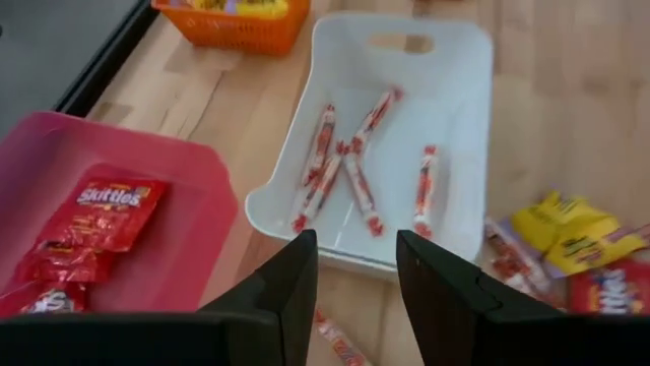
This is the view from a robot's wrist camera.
If every pixel's y is replaced by the image height minus y, which side of the red packet near (98, 222) does the thin red-and-white candy stick near (391, 97) land on, left or right?
right

If the thin red-and-white candy stick near (391, 97) and the red packet near (98, 222) were packed into a tray keeping their left-to-right order from the photo, which end would the red packet near (98, 222) go in, left or right?
left

